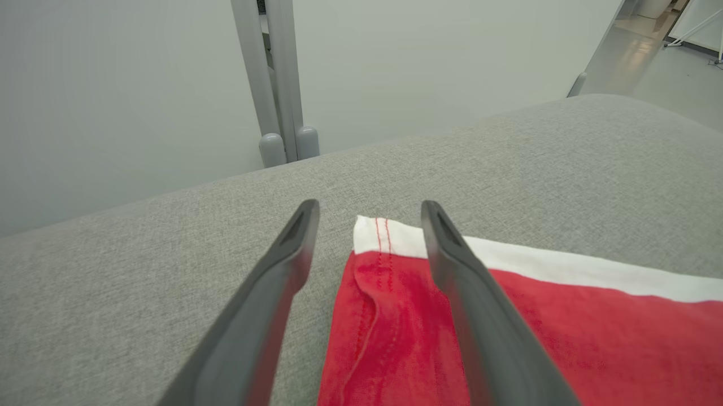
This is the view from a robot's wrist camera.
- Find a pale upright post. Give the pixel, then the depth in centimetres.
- (282, 84), 45.3 centimetres
